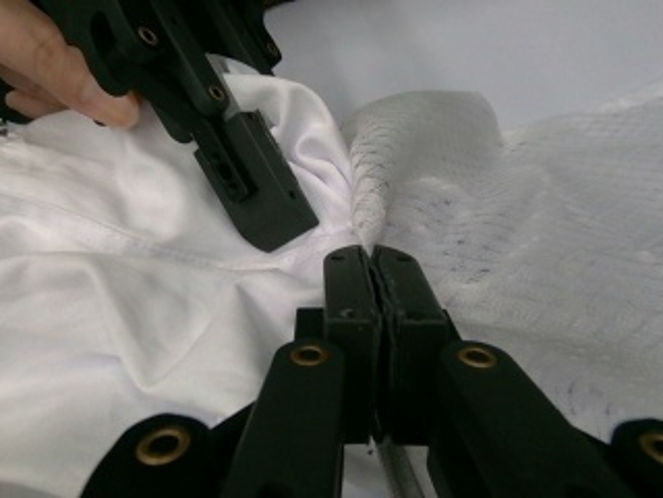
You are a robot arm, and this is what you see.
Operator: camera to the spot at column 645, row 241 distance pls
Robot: approximately 21.9 cm
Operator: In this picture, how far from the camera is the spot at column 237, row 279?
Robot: approximately 16.9 cm
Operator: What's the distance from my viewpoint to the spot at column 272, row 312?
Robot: approximately 16.2 cm
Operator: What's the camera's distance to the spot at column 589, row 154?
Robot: approximately 24.8 cm
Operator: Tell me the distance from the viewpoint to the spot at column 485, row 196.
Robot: approximately 21.5 cm
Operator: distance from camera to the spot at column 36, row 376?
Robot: approximately 16.6 cm
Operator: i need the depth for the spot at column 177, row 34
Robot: approximately 12.4 cm
